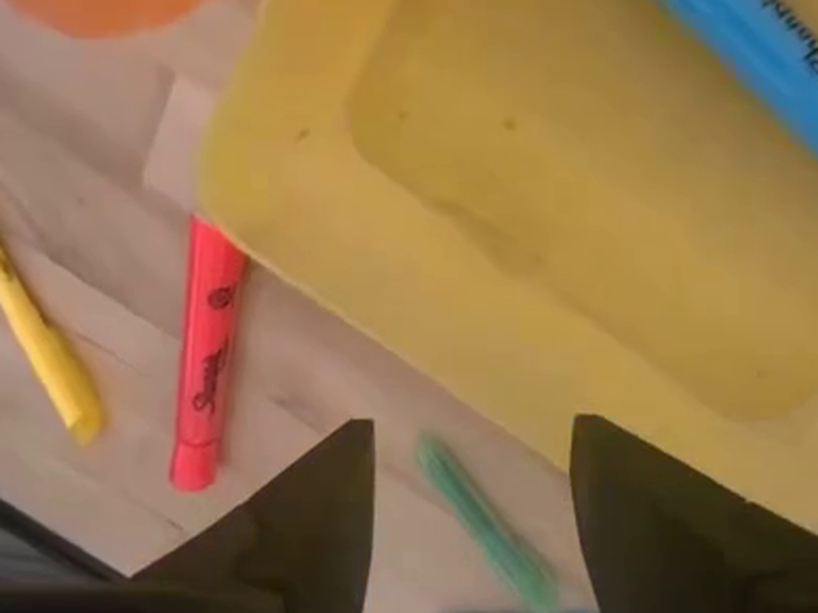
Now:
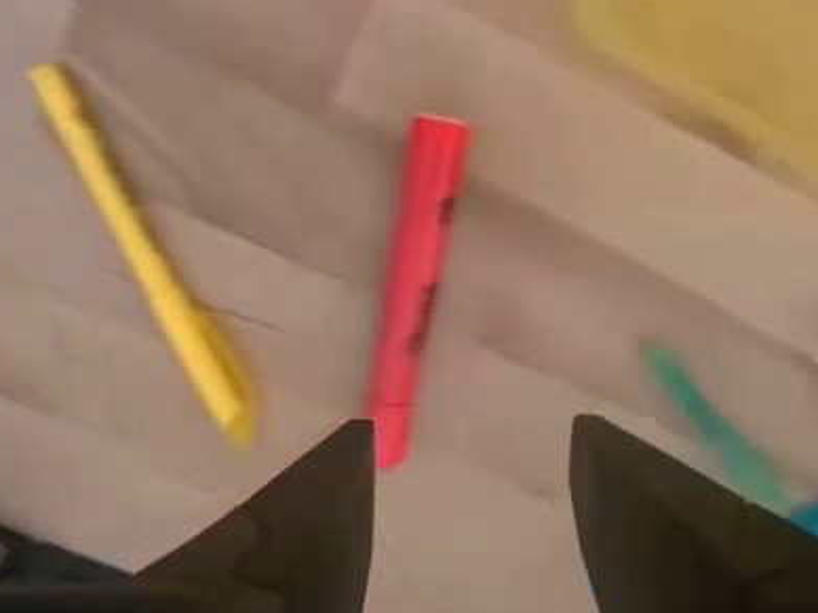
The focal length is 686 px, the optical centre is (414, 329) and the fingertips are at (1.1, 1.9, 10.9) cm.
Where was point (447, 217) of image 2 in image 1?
[227, 301]
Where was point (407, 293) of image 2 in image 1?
[194, 359]
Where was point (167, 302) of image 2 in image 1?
[21, 322]
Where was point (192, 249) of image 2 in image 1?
[44, 280]
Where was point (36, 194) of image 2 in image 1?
out of view
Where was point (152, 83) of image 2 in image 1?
[1, 143]
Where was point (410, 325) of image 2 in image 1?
[196, 385]
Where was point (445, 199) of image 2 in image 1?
[220, 288]
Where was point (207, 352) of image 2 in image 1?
[55, 366]
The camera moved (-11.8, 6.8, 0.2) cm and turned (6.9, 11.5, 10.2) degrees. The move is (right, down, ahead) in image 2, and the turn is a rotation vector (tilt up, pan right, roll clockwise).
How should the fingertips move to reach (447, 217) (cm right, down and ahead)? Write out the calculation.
Same point in image 1: (227, 301)
Lens distortion: small
Without the rotation = (227, 301) rotated by (-6.9, -11.5, -10.2) degrees = (73, 434)
Disparity in x = 73 - 447 = -374 px
Pixels from centre = 73 - 414 = -341 px
Depth = (focal length * move right - pixels from centre * move ahead) / disparity = (686 * (-11.8) - (-341) * 0.2) / (-374) = (-8094.8 - (-68.2)) / (-374) = -8026.6 / (-374) = 21.5 cm
Right of the camera = (x - centre x) * depth / focal length = (447 - 414) * 21.5 / 686 = 1.0 cm
Down from the camera = (y - centre y) * depth / focal length = (217 - 329) * 21.5 / 686 = -3.5 cm
From the fingertips = (right, down, depth) - fingertips = (1.0, -3.5, 21.5) - (1.1, 1.9, 10.9) = (-0.1, -5.4, 10.6) cm
Would the fingertips close on that exact spot? no
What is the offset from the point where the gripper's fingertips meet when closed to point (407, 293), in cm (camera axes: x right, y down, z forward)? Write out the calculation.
Same point in image 1: (194, 359)
Lens distortion: small
Without the rotation = (194, 359) rotated by (-6.9, -11.5, -10.2) degrees = (42, 505)
Disparity in x = 42 - 407 = -365 px
Pixels from centre = 42 - 414 = -372 px
Depth = (focal length * move right - pixels from centre * move ahead) / disparity = (686 * (-11.8) - (-372) * 0.2) / (-365) = (-8094.8 - (-74.4)) / (-365) = -8020.4 / (-365) = 22.0 cm
Right of the camera = (x - centre x) * depth / focal length = (407 - 414) * 22.0 / 686 = -0.2 cm
Down from the camera = (y - centre y) * depth / focal length = (293 - 329) * 22.0 / 686 = -1.2 cm
From the fingertips = (right, down, depth) - fingertips = (-0.2, -1.2, 22.0) - (1.1, 1.9, 10.9) = (-1.3, -3.1, 11.1) cm
Would the fingertips close on that exact spot? no
